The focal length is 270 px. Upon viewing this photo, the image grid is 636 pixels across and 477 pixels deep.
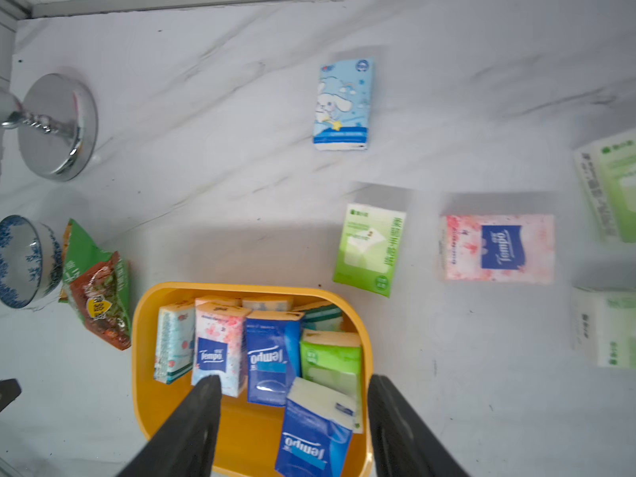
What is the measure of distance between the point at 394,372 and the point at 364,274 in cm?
9.9

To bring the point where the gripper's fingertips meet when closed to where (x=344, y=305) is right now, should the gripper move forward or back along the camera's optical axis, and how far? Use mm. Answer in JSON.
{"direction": "forward", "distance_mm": 124}

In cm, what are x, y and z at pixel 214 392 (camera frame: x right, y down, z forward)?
(-3.4, 4.7, 8.4)

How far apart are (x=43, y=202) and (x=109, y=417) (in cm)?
33.1

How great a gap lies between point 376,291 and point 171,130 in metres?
0.32

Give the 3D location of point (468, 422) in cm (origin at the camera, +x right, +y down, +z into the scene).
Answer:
(13.6, 15.6, 25.6)

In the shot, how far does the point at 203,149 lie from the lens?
328 millimetres

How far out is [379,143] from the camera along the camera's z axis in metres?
0.28

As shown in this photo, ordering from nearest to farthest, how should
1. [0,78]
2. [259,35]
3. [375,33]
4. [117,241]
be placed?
1. [375,33]
2. [259,35]
3. [117,241]
4. [0,78]

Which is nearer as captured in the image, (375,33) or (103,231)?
(375,33)

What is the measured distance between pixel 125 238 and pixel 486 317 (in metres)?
0.44

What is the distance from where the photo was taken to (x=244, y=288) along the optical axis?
240mm

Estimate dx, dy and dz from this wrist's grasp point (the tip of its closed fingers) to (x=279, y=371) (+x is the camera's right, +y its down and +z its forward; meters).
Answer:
(-0.028, 0.060, 0.141)

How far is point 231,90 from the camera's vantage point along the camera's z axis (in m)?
0.32

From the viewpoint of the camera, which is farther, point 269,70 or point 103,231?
point 103,231

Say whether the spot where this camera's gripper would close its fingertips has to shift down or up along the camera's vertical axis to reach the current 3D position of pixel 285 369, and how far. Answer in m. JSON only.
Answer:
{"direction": "down", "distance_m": 0.058}

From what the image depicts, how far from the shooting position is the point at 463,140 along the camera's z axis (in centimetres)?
26.2

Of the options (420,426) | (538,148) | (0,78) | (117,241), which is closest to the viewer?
(420,426)

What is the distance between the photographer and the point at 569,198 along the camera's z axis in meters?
0.24

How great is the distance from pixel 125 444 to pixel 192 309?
0.24m

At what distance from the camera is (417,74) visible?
0.27 metres

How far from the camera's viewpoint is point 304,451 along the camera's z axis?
20.3 cm

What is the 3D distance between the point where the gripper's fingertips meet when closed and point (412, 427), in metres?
0.04

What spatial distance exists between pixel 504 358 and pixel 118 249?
46.5 cm

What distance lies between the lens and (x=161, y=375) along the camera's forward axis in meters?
0.27

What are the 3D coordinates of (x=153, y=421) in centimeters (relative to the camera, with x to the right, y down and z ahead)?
(-17.4, 18.0, 26.8)
